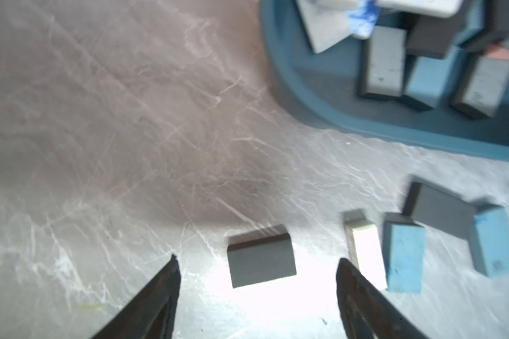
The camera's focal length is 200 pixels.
If the camera photo were rotated 180 degrees, which side of the dark grey eraser at 261,259 would the blue eraser at 493,252 appear on: left or right?
Left.
If this image were projected onto a thin screen and watched from in front of the screen, would the dark grey eraser at 261,259 appear to the left or right of the blue eraser at 493,252?
Left.
